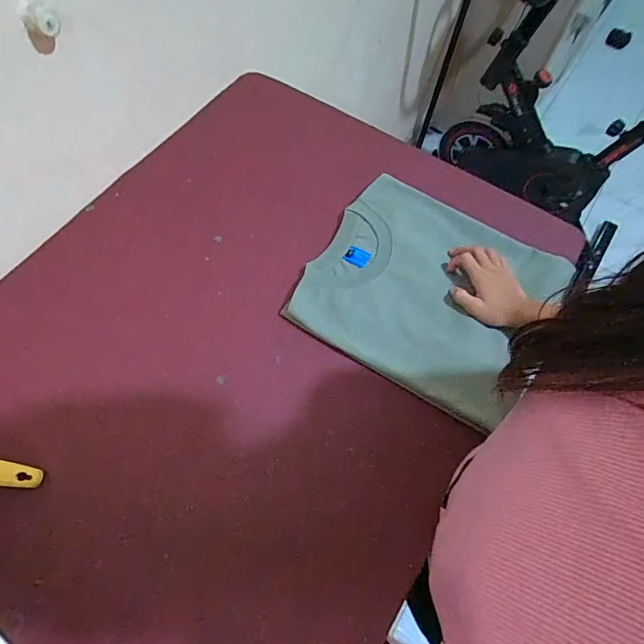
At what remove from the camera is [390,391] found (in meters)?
0.523

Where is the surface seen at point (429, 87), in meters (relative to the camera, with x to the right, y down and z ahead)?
(0.487, -1.062, 1.892)

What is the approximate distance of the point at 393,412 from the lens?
0.523m

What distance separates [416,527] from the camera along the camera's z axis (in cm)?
48.9

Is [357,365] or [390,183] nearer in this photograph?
[357,365]

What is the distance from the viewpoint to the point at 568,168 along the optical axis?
1.406 m

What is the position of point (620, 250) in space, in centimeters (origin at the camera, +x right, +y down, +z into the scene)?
(133.8, -32.0, 187.0)

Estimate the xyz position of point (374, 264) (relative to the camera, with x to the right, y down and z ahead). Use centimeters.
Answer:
(7.4, -8.0, 58.1)

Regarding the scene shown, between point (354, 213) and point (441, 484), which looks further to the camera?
point (354, 213)

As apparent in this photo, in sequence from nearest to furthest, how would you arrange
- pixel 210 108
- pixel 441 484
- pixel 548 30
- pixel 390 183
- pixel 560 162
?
pixel 441 484, pixel 390 183, pixel 210 108, pixel 548 30, pixel 560 162

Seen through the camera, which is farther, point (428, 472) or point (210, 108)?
point (210, 108)

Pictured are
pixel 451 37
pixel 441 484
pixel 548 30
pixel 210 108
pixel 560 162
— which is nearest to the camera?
pixel 441 484

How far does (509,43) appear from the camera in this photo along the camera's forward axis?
1.290m

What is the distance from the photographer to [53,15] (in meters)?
0.445

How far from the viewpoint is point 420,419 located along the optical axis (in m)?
0.511

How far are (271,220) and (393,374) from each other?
1.503 ft

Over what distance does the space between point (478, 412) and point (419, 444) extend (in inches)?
3.19

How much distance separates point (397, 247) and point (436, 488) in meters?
0.320

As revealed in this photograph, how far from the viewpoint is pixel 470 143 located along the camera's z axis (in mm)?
1586

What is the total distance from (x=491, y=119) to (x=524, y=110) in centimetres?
11.3

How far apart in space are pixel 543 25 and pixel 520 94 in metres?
0.217

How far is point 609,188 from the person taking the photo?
1.741m

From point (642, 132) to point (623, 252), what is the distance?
746 millimetres
